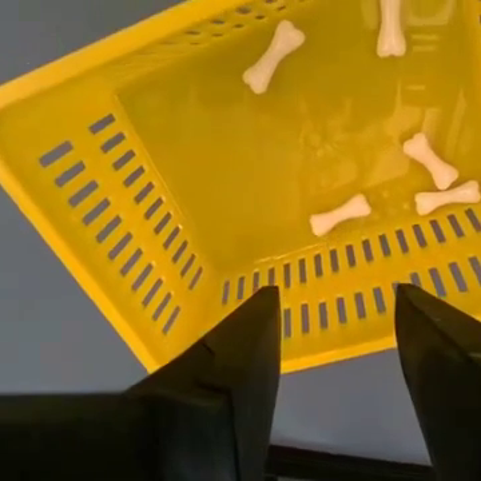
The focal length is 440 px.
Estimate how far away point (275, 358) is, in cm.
9.0
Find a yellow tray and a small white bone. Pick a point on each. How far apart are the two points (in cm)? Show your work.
Yellow tray: pixel (167, 171), depth ≈ 17.1 cm
Small white bone: pixel (289, 38), depth ≈ 14.2 cm
Offset across the image ≈ 6.2 cm
Depth offset = 17.1 - 14.2 = 2.9 cm
Total distance = √(offset across the image² + depth offset²) = √(6.2² + 2.9²) = 6.8 cm
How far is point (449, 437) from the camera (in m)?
0.077
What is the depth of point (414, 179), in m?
0.170
